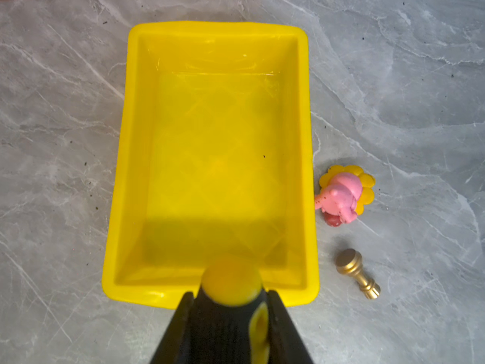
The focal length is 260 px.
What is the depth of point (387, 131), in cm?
31.6
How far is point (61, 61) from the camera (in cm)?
33.4
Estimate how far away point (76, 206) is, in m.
0.30
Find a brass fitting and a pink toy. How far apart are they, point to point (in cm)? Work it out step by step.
Brass fitting: pixel (350, 256), depth ≈ 26.6 cm
Pink toy: pixel (340, 195), depth ≈ 25.8 cm
Gap in the image plane ≈ 6.2 cm
Depth gap = 26.6 - 25.8 = 0.8 cm
Straight-line distance = sqrt(gap in the image plane^2 + depth gap^2) = sqrt(6.2^2 + 0.8^2) = 6.3 cm
